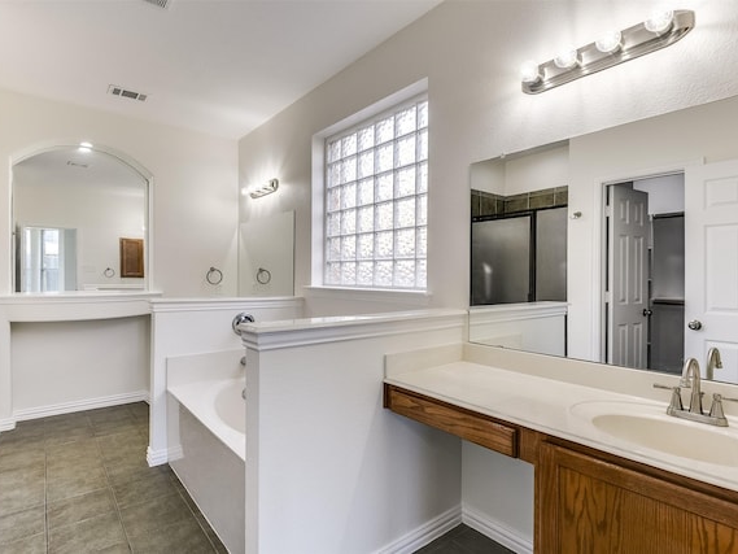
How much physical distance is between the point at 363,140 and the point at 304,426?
7.27ft

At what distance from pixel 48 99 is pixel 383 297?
10.6 feet

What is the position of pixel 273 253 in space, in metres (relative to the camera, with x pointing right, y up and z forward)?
(-0.90, 0.22, 3.79)

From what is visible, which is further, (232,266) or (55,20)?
(232,266)

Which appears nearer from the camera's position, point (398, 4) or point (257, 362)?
point (257, 362)

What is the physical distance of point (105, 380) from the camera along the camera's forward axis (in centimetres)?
368

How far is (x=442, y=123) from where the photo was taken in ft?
7.40

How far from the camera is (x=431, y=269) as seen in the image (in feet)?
7.72

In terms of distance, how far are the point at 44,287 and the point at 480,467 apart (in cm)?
379

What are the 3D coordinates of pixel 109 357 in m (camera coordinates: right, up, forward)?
(-2.39, -0.74, 3.69)

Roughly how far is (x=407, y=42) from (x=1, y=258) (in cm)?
340

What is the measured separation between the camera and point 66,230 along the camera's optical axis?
375 centimetres

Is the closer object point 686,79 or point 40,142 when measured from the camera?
point 686,79

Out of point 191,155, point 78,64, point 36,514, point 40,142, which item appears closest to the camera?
point 36,514

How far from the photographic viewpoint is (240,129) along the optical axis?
4025mm

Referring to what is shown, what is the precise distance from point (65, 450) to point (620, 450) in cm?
333

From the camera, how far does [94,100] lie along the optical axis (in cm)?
335

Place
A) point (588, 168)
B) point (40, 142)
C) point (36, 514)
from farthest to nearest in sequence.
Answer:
point (40, 142) → point (36, 514) → point (588, 168)

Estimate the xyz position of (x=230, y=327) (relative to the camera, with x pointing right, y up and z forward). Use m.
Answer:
(-1.00, -0.36, 2.92)

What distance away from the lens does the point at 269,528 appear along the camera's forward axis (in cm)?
143

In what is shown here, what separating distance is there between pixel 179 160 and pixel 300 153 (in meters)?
1.40

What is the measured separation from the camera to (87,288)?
12.4 feet

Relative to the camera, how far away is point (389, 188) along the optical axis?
284 centimetres
